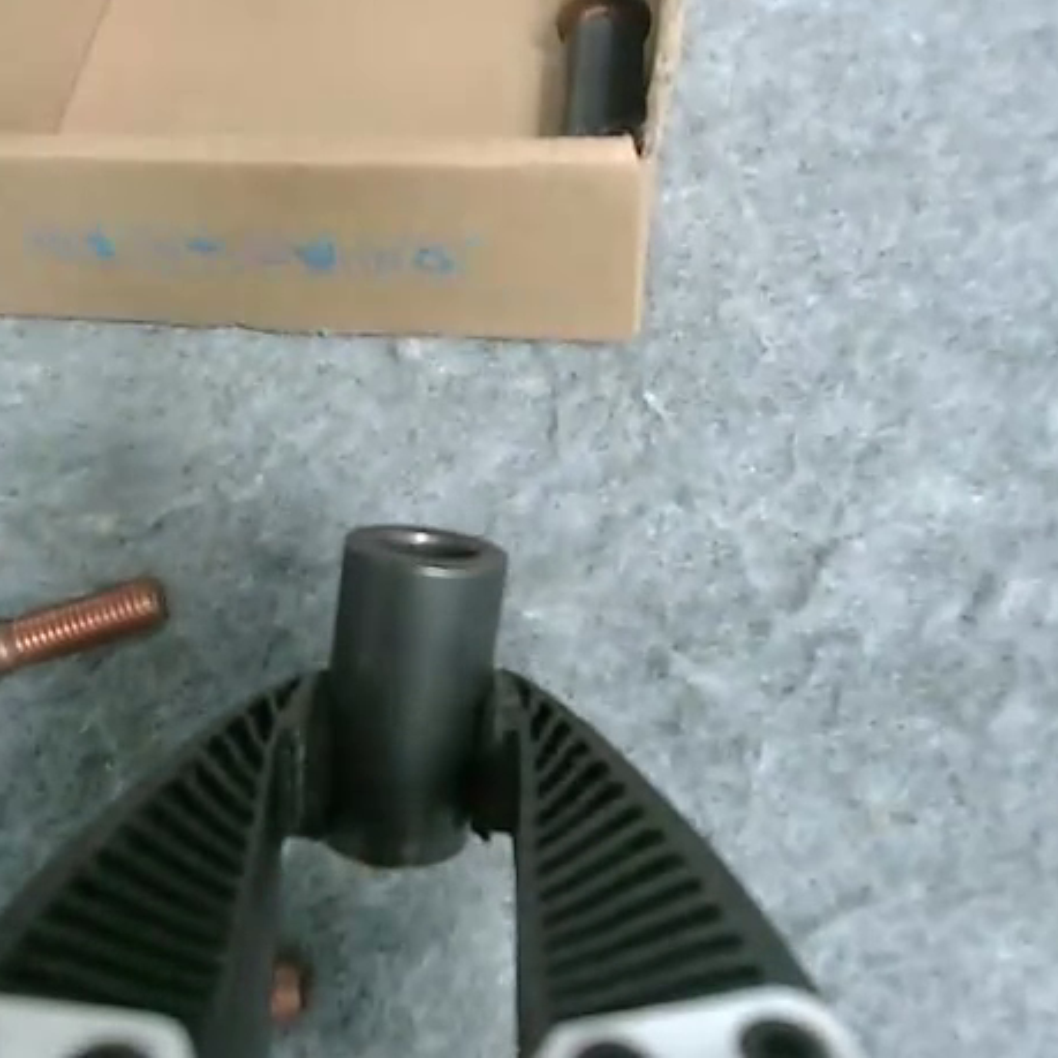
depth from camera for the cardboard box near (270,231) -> about 19.3 cm
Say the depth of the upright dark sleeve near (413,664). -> about 11.8 cm
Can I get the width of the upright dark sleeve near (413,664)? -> about 1.9 cm
